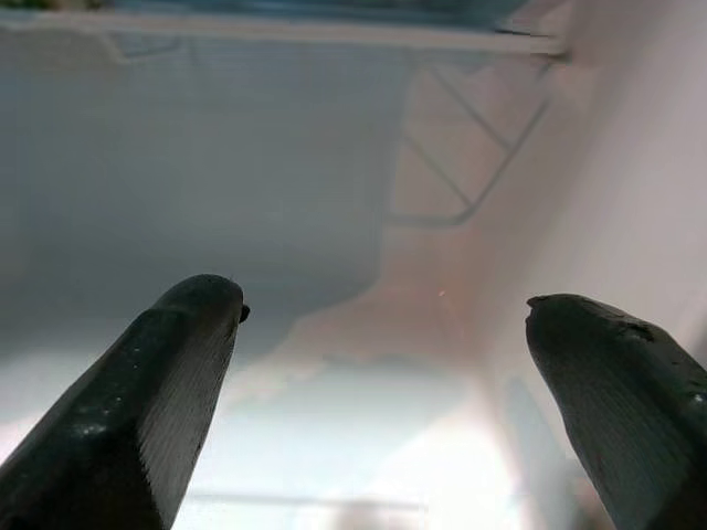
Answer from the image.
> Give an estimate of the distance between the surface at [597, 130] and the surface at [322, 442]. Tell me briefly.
Approximately 188 millimeters.
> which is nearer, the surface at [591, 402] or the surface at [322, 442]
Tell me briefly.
It looks like the surface at [591, 402] is nearer.
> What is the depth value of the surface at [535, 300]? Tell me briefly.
The surface at [535, 300] sits about 101 millimeters away.
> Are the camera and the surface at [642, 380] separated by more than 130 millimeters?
No
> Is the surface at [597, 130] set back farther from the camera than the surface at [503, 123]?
No
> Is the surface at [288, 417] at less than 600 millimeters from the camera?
Yes
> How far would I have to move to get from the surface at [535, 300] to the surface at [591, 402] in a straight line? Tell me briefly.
roughly 28 millimeters
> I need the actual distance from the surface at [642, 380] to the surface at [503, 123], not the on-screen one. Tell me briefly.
It's about 197 millimeters.
